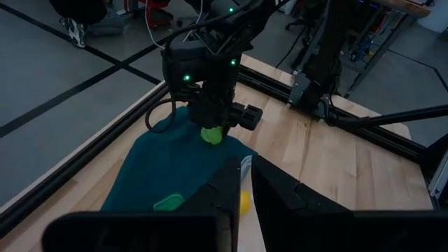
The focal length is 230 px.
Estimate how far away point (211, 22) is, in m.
0.331
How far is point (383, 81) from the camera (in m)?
3.073
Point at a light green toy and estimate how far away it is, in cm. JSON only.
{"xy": [211, 135], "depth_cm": 50.0}
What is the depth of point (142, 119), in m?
0.523
